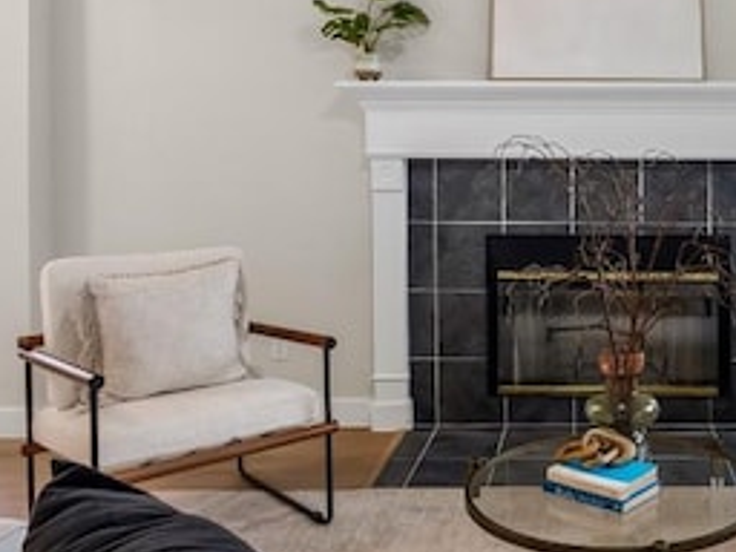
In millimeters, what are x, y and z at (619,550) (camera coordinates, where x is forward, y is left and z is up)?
(2048, -558, -603)

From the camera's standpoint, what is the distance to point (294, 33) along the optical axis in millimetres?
4270

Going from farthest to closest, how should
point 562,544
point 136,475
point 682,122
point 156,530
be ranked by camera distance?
point 682,122, point 136,475, point 562,544, point 156,530

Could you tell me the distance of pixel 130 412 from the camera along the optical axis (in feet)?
10.3

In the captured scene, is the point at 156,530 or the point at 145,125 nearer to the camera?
the point at 156,530

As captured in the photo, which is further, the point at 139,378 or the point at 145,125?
the point at 145,125

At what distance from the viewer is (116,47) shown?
4.44m

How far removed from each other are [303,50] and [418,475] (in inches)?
76.4

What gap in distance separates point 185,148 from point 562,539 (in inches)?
114

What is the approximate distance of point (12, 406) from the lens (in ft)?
15.1

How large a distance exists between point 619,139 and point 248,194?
5.59ft

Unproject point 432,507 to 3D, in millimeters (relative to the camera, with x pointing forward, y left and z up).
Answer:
(3378, -246, -802)

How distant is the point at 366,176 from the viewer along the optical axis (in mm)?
4293

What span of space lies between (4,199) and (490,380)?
2.28m

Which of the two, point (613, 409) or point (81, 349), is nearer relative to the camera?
point (613, 409)

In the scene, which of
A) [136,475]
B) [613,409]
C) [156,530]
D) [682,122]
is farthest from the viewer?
[682,122]

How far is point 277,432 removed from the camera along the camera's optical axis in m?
3.27

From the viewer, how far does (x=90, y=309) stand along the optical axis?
11.0ft

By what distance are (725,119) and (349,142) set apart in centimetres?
170

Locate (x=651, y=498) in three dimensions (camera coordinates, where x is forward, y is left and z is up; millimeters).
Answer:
(2292, -708, -556)

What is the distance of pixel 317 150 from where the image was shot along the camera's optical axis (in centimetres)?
431

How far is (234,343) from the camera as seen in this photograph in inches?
137

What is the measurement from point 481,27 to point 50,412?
7.49 feet
